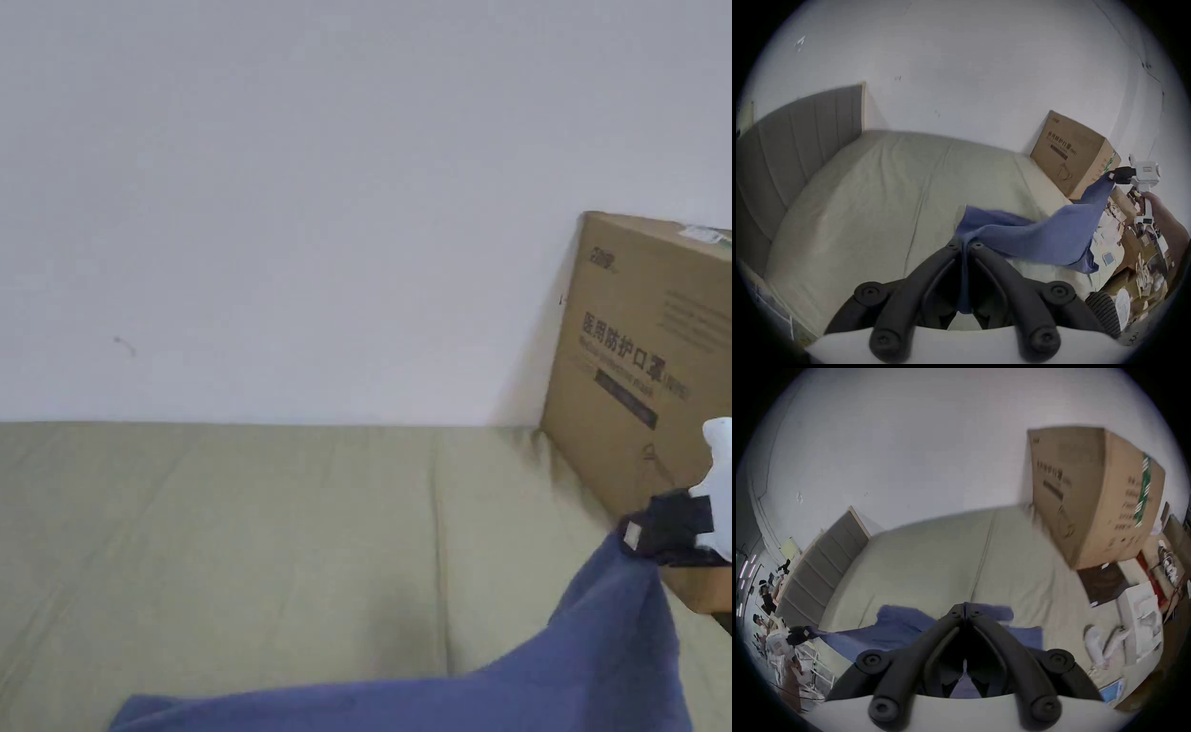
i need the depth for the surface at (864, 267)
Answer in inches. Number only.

9.1

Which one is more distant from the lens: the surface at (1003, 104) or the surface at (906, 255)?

surface at (1003, 104)

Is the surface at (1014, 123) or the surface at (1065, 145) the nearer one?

surface at (1065, 145)

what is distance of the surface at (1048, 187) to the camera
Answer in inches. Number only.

31.3

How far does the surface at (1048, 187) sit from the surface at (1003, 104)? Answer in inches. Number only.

27.2

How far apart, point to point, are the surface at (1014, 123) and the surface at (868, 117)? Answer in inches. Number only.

46.1

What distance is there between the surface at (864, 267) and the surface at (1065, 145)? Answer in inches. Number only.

49.5

